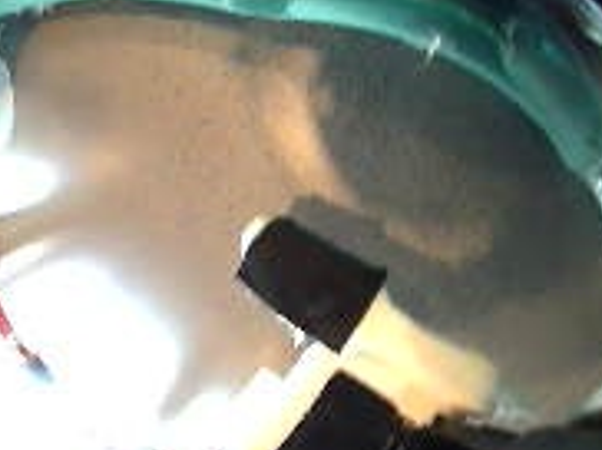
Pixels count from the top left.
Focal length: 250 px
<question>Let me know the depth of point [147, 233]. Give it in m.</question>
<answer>0.084 meters</answer>
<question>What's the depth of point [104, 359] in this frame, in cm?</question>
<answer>14.2 centimeters</answer>
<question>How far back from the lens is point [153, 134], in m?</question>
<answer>0.070 meters</answer>
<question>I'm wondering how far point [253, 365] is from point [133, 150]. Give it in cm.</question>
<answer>9.8 centimeters</answer>
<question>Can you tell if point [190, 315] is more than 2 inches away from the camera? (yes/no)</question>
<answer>yes</answer>
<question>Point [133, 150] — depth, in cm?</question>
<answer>7.3 centimeters</answer>
